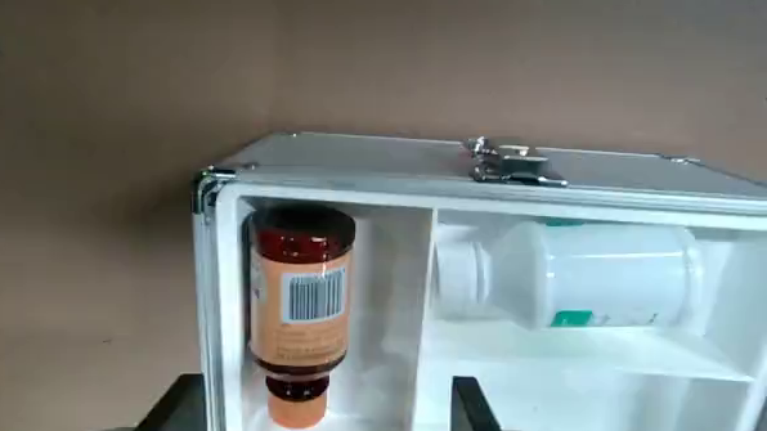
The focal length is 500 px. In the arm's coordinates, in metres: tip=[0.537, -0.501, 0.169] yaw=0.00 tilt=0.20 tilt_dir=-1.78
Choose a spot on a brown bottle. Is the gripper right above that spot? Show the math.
Brown bottle: pixel (308, 299)
Spot straight below the gripper: (345, 308)
Error right in the image ≈ -0.014 m
Error up in the image ≈ 0.008 m
Image right, in the arm's axes = (cos(yaw), sin(yaw)) = (cos(0.00), sin(0.00)) = (1.000, 0.000)
Image up, in the arm's axes = (-sin(yaw), cos(yaw)) = (0.000, 1.000)
Move = error right × image right + error up × image up = -0.014 × (1.000, 0.000) + 0.008 × (0.000, 1.000) = (-0.014, 0.008) m
Target = tip + move = (0.537, -0.501) + (-0.014, 0.008) = (0.523, -0.493) m
Distance to move = √((-0.014)² + 0.008²) = 0.016 m
Lined up (within 0.02 m)? 0.016 < 0.02, so yes
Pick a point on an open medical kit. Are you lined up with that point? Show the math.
Open medical kit: pixel (367, 157)
Spot straight below the gripper: (345, 308)
Error right in the image ≈ 0.008 m
Error up in the image ≈ 0.056 m
Image right, in the arm's axes = (cos(yaw), sin(yaw)) = (cos(0.00), sin(0.00)) = (1.000, 0.000)
Image up, in the arm's axes = (-sin(yaw), cos(yaw)) = (0.000, 1.000)
Move = error right × image right + error up × image up = 0.008 × (1.000, 0.000) + 0.056 × (0.000, 1.000) = (0.008, 0.056) m
Target = tip + move = (0.537, -0.501) + (0.008, 0.056) = (0.545, -0.445) m
Distance to move = √(0.008² + 0.056²) = 0.057 m
Lined up (within 0.02 m)? 0.057 ≥ 0.02, so no
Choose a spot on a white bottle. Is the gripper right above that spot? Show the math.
White bottle: pixel (614, 279)
Spot straight below the gripper: (345, 308)
Error right in the image ≈ 0.105 m
Error up in the image ≈ 0.018 m
Image right, in the arm's axes = (cos(yaw), sin(yaw)) = (cos(0.00), sin(0.00)) = (1.000, 0.000)
Image up, in the arm's axes = (-sin(yaw), cos(yaw)) = (0.000, 1.000)
Move = error right × image right + error up × image up = 0.105 × (1.000, 0.000) + 0.018 × (0.000, 1.000) = (0.105, 0.018) m
Target = tip + move = (0.537, -0.501) + (0.105, 0.018) = (0.642, -0.483) m
Distance to move = √(0.105² + 0.018²) = 0.107 m
Lined up (within 0.02 m)? 0.107 ≥ 0.02, so no
